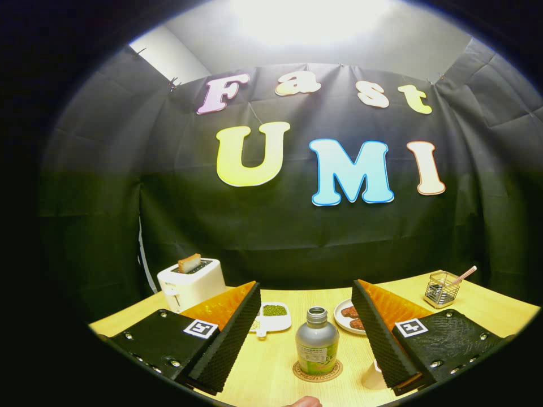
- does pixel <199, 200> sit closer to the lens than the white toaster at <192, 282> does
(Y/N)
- N.
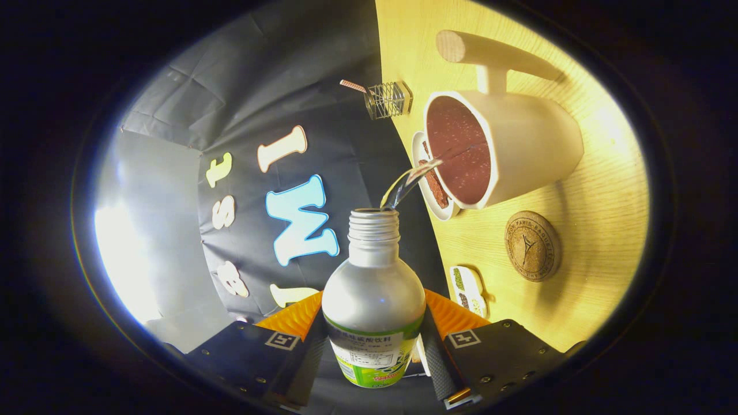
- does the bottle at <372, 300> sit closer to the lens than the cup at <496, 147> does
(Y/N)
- N.
